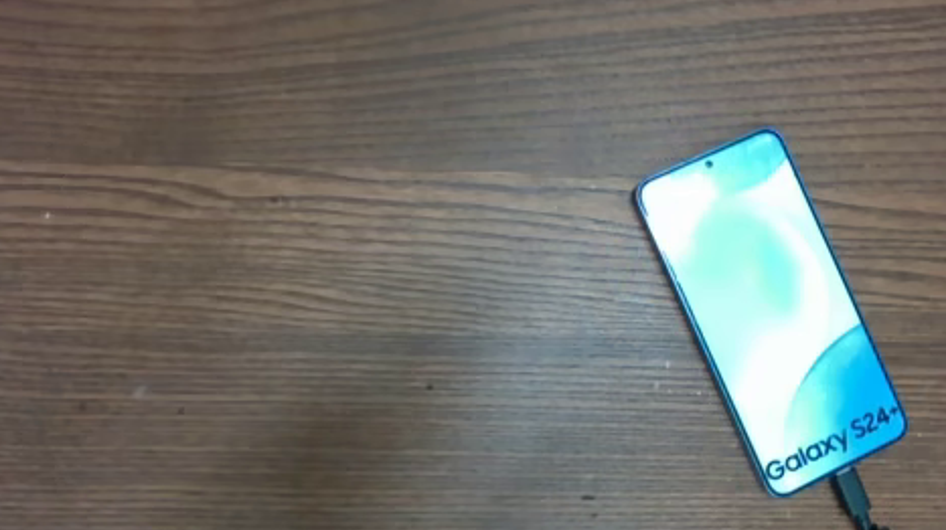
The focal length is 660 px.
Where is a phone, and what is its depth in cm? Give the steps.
Pixel: (809, 393)
Edges: (702, 156), (842, 468)
Size in the image = √((842 - 702)² + (468 - 156)²) = 342 px
Physical size ≈ 15.6 cm
Depth = focal length × physical size / size in the image = 660 × 15.6 / 342 = 30.1 cm
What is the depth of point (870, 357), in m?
0.303
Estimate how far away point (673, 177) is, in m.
0.295
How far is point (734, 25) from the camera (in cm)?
31.0
